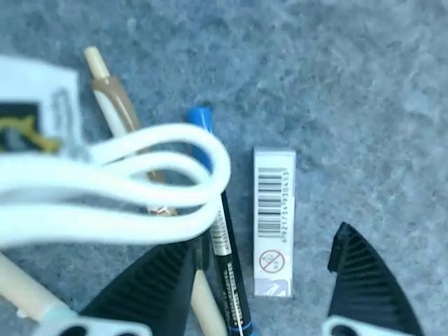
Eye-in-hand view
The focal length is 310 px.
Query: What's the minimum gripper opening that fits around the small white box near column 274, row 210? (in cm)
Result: 1.6
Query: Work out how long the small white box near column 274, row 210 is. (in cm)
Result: 6.2
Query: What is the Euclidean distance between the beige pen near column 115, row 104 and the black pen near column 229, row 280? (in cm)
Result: 8.7
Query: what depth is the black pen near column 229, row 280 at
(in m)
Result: 0.137
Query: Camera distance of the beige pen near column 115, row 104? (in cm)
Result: 12.4
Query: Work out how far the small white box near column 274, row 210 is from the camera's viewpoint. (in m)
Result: 0.124
